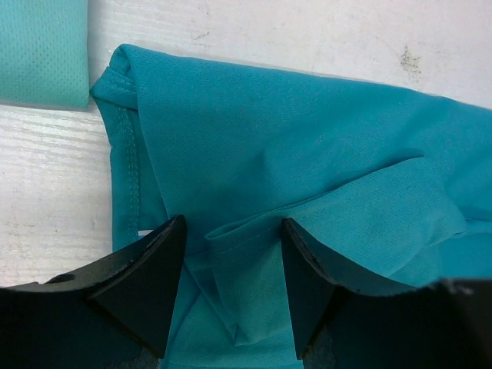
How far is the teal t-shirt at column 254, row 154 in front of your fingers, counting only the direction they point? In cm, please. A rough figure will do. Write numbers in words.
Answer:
three centimetres
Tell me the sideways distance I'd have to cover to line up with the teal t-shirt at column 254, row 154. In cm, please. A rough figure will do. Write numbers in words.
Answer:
right by one centimetre
